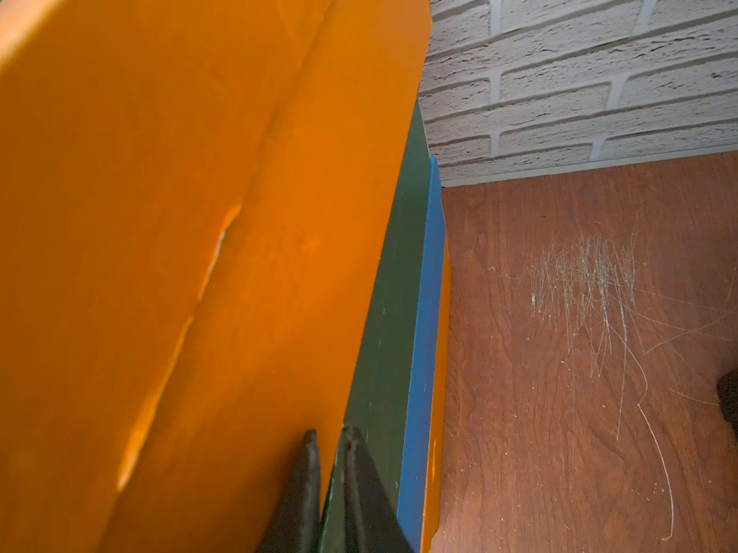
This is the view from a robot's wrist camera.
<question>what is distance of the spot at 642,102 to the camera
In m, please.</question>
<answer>0.447 metres.</answer>
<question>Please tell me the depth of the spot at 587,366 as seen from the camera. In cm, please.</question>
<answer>40.5 centimetres.</answer>
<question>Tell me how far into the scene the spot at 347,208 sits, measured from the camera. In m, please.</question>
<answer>0.110 metres.</answer>
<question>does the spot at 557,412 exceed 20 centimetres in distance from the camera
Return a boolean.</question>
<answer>True</answer>
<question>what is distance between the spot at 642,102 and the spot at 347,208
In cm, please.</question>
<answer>53.1 centimetres.</answer>
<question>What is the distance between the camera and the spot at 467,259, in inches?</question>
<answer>20.1 inches.</answer>
